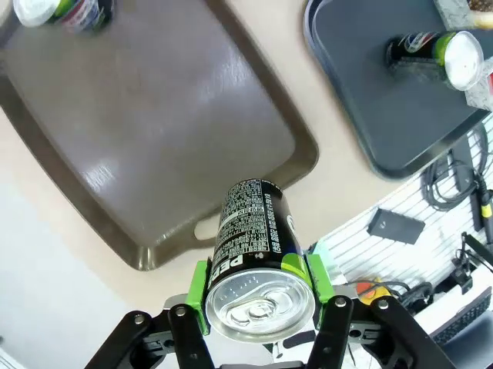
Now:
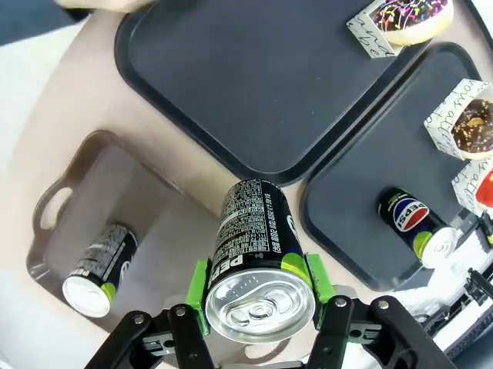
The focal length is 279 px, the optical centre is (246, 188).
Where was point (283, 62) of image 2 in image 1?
out of view
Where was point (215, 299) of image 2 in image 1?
moved
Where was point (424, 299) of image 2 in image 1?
[407, 265]
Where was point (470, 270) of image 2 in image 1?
[463, 234]
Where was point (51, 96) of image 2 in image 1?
out of view
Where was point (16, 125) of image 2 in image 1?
out of view
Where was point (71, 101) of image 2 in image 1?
out of view
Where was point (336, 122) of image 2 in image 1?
out of view
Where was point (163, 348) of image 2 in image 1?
on the gripper
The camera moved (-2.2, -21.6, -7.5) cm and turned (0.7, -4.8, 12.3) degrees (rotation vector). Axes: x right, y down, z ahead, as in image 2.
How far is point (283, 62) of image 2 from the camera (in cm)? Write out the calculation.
Match in image 1: out of view, so can't triangulate
Depth by eye ≈ 27.2 cm
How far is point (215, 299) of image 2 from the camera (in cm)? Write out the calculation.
Match in image 1: it moved, so can't triangulate
Depth by eye ≈ 11.4 cm
